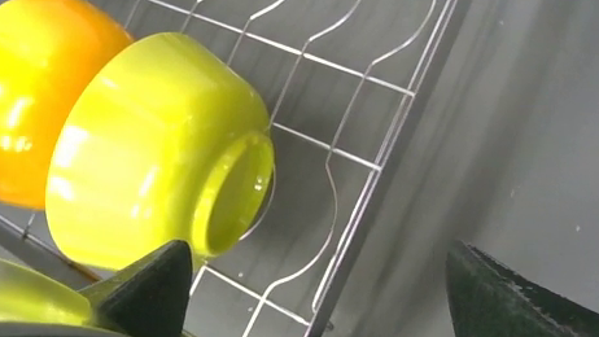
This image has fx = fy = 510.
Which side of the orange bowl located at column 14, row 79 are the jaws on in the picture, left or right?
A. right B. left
A.

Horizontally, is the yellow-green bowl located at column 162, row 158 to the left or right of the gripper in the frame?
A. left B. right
A.

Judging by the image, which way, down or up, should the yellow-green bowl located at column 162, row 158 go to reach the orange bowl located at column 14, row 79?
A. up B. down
A.

